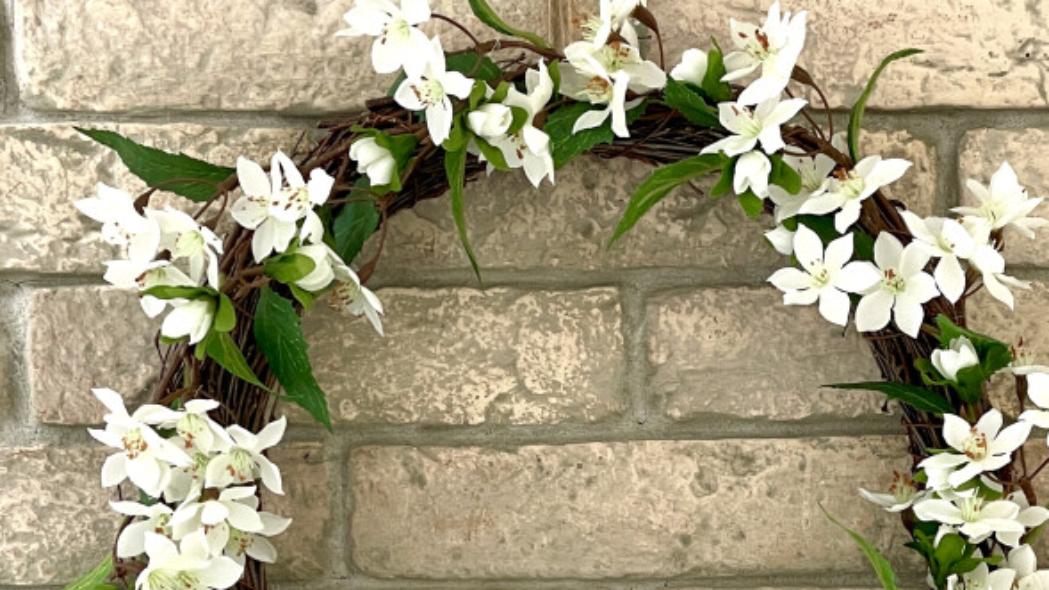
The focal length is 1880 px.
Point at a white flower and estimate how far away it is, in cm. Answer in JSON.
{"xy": [853, 188], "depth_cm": 67.9}
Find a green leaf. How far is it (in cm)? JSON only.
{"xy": [164, 166], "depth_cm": 68.1}
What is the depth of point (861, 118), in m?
0.70
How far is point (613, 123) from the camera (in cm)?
67.1
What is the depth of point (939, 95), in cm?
72.1
